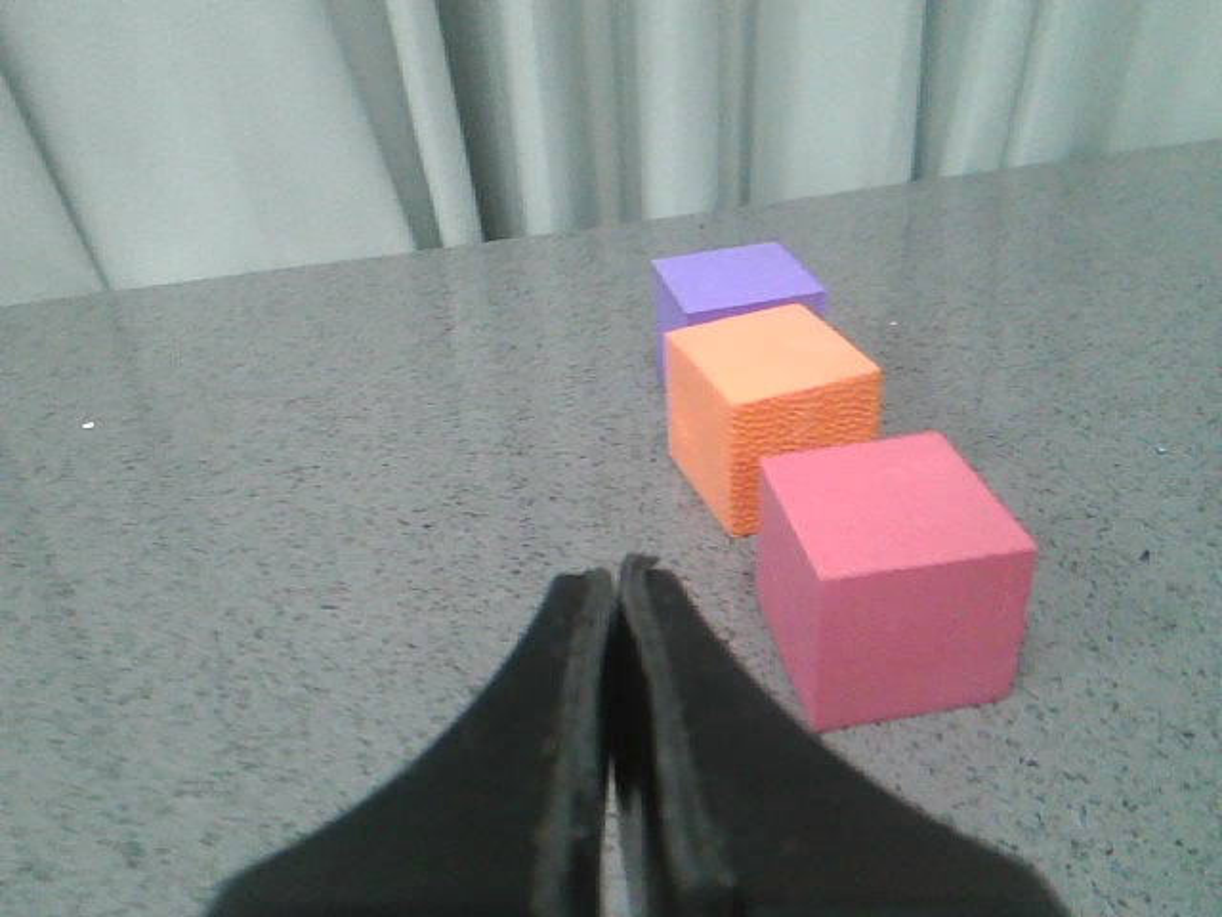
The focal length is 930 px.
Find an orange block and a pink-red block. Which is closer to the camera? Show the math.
Orange block: at (760, 383), depth ≈ 33.1 cm
Pink-red block: at (892, 574), depth ≈ 24.5 cm
Comparison: 24.5 < 33.1
Closer: pink-red block
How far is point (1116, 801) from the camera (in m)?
0.248
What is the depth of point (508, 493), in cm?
38.8
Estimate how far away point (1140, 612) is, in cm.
30.5
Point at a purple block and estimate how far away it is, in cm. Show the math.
Location: (711, 285)
Opposite edges: (656, 319), (798, 264)
Size in the image = √((798 - 656)² + (319 - 264)²) = 152 px
Real size ≈ 6.8 cm
Depth = focal length · real size / size in the image = 930 · 6.8 / 152 = 41.6 cm
